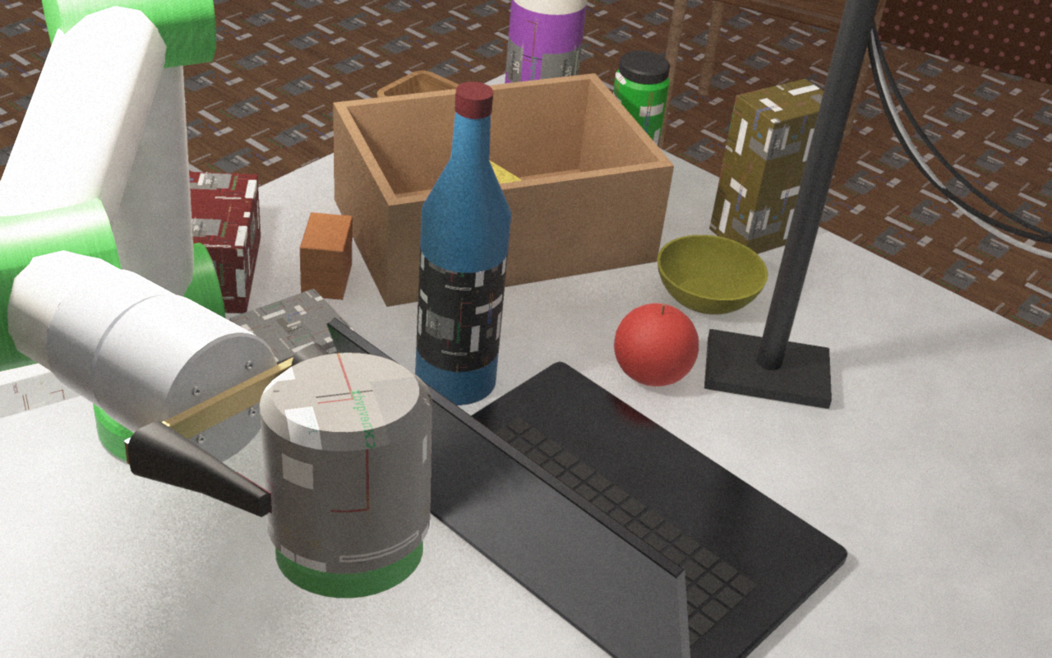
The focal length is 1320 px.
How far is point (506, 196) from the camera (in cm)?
128.0
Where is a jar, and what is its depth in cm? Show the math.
Position in the image: (348, 473)
Edges: (346, 353), (346, 598)
Size in the image = 598 - 353 = 245 px
Actual size ~ 11.5 cm
Distance = focal length * actual size / size in the image = 1320 * 11.5 / 245 = 62.0 cm
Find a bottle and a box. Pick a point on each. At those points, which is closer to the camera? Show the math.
Bottle: pixel (463, 261), depth ~ 110.4 cm
Box: pixel (326, 254), depth ~ 127.8 cm
Depths: 110.4 < 127.8
Answer: bottle
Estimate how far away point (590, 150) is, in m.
1.498
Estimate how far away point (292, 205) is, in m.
1.436
